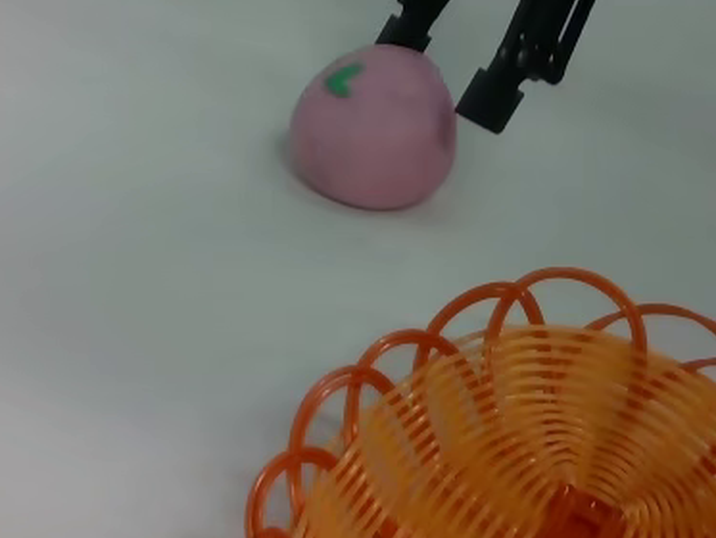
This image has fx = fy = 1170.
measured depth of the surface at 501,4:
60.8 centimetres
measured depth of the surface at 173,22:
53.6 centimetres
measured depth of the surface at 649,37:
59.8 centimetres
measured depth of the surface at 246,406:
33.1 centimetres
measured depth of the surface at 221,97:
48.1 centimetres
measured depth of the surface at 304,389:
34.0 centimetres
